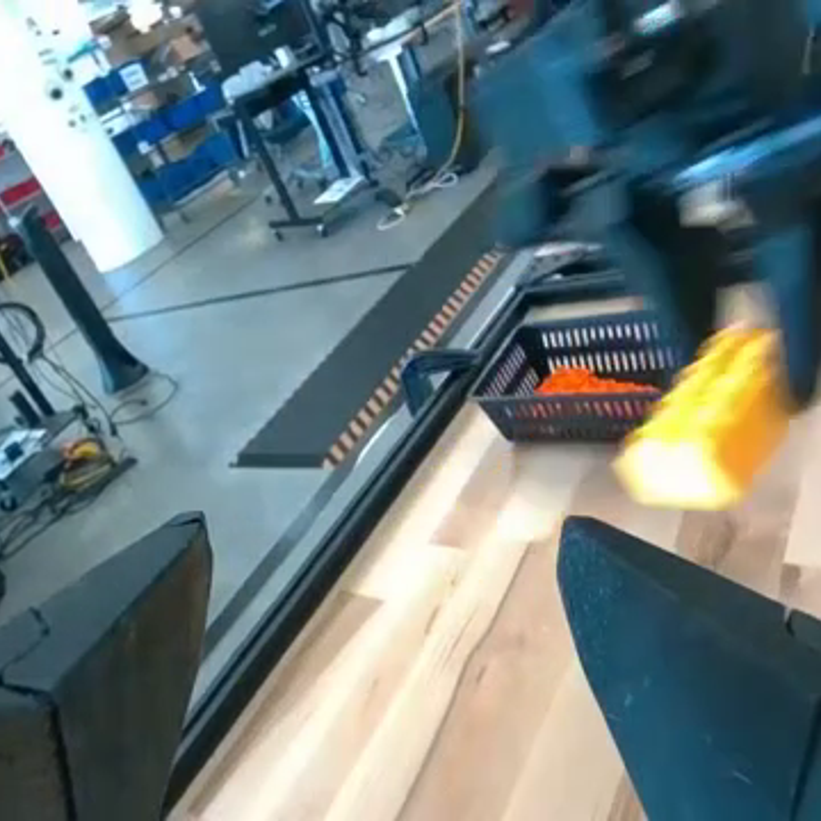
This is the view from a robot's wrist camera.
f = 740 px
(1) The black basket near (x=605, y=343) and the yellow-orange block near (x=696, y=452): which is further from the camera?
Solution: Measured from the camera, the farther of the black basket near (x=605, y=343) and the yellow-orange block near (x=696, y=452) is the black basket.
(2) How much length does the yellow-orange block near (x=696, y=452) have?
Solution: Tip to tip, the yellow-orange block near (x=696, y=452) measures about 6.0 cm.
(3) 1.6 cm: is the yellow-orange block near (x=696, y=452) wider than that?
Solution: Yes
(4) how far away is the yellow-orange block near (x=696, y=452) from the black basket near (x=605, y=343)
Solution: The actual distance between the black basket near (x=605, y=343) and the yellow-orange block near (x=696, y=452) is close to 38.3 cm.
